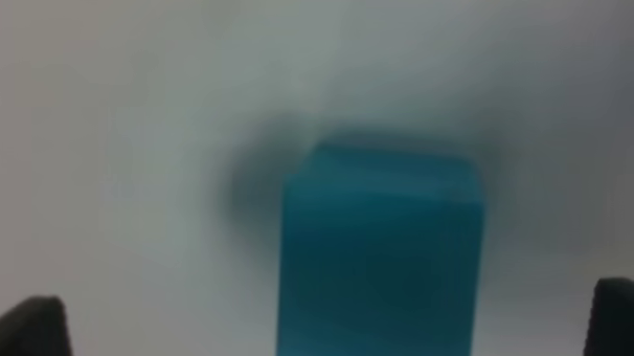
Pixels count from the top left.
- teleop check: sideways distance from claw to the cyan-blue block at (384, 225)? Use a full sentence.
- The side-to-side move that centers the gripper on the cyan-blue block at (384, 225) is 1.4cm right.
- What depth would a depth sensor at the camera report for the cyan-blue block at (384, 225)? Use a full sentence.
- The z-distance from the camera to the cyan-blue block at (384, 225) is 12.6cm.
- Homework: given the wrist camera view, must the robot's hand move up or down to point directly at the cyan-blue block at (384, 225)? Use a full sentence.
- Pointing the TCP at the cyan-blue block at (384, 225) means moving it in the image up.
